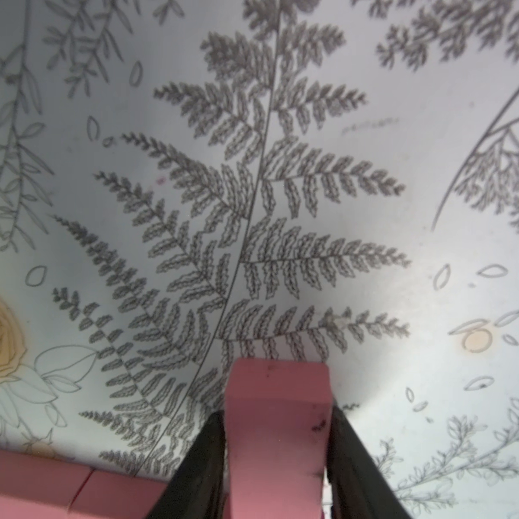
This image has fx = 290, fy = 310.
### If the pink block seen at <278, 393> and the matte pink brick seen at <114, 496> traded places, would the pink block seen at <278, 393> then be on the left or right of the matte pink brick seen at <114, 496> in the photo? Answer in JSON.
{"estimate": "left"}

### Is the matte pink brick seen at <114, 496> the wrong answer to 'which is more to the right in this image, the matte pink brick seen at <114, 496> or the pink block seen at <278, 393>?'
Answer in JSON.
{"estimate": "yes"}

### Plotting raw top-origin pixel (x, y) centers on a standard y-up chart, which point sits nearer the chart's bottom, the pink block seen at <278, 393> or the matte pink brick seen at <114, 496>? Answer in JSON.
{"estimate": "the pink block"}

